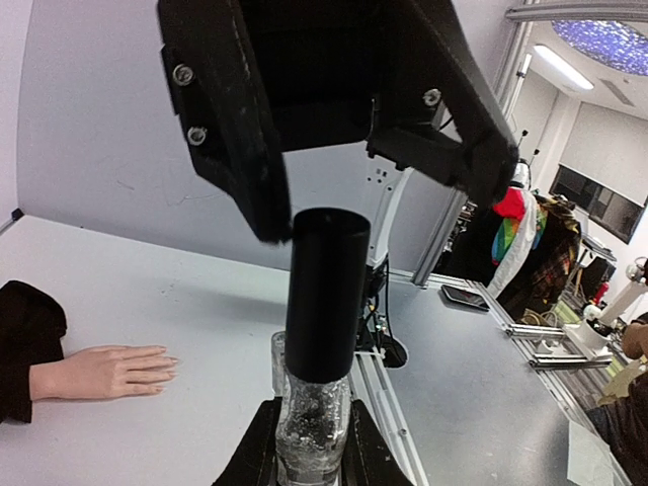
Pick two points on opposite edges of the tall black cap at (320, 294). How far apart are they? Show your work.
Real span: about 1.4 cm
Opposite edges: (290, 292), (360, 298)
Span in pixels = sqrt((360 - 290)^2 + (298 - 292)^2) = 70 px
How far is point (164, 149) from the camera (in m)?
0.654
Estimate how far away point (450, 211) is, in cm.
81.0
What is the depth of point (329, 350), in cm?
6.8
